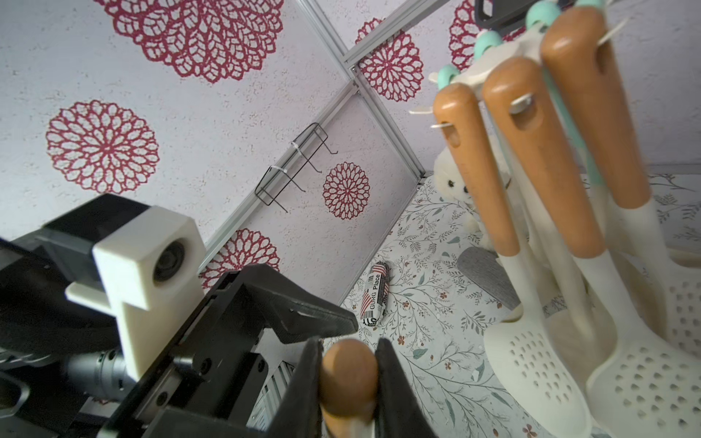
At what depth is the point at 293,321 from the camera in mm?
181

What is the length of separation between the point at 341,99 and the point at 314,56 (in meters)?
0.13

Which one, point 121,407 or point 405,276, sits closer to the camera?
point 121,407

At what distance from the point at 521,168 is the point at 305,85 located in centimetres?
65.3

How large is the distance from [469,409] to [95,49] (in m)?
0.89

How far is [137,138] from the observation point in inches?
20.17

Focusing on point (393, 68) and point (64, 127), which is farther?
point (393, 68)

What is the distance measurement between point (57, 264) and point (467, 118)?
0.20 metres

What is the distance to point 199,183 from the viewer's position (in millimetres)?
578

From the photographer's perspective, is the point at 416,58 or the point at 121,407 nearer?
the point at 121,407

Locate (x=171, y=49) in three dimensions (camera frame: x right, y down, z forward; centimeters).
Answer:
(-37.6, -32.9, 52.2)

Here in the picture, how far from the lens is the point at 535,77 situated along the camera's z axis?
0.10 m

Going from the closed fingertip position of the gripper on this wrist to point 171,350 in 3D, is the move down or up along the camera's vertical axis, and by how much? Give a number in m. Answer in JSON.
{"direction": "down", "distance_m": 0.020}

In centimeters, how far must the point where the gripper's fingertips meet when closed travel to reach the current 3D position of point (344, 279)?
73.8

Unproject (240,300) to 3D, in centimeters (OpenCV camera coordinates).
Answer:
(-7.1, 5.2, 16.1)

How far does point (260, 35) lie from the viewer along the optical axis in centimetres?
60.4

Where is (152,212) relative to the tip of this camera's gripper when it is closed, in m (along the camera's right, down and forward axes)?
(-0.084, -0.051, 0.009)

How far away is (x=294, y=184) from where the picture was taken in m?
0.69

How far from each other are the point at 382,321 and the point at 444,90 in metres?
0.55

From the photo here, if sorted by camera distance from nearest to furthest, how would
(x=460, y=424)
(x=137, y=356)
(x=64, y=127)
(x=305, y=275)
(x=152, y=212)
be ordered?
(x=152, y=212)
(x=137, y=356)
(x=460, y=424)
(x=64, y=127)
(x=305, y=275)

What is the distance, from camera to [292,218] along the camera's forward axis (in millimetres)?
702

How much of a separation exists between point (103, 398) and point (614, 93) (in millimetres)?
316

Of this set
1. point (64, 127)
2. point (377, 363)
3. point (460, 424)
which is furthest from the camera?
point (64, 127)

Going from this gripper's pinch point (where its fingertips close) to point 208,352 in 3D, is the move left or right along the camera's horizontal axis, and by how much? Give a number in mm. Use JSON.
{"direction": "left", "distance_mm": 77}

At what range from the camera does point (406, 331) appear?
530mm

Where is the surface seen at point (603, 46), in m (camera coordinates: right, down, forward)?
(0.103, -0.063, 0.098)

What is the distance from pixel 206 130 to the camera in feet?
1.88
